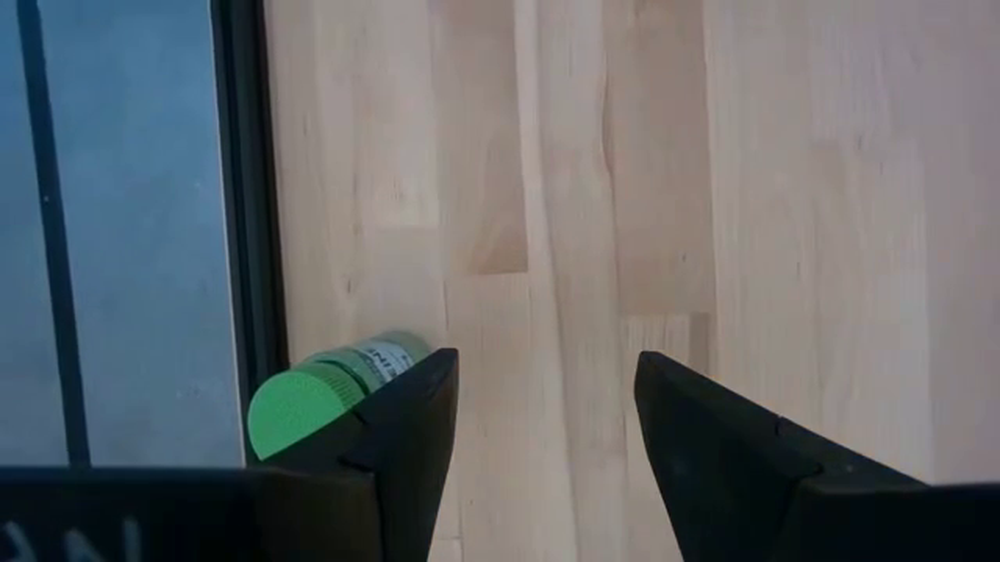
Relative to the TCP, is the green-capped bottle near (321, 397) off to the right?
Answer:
No.
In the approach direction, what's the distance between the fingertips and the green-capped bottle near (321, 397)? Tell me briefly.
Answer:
Looks like 72 mm.
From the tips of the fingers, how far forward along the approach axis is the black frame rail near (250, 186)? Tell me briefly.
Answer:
202 mm in the pointing direction.
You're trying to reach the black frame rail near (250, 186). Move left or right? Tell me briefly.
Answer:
Left, as far as I can tell.
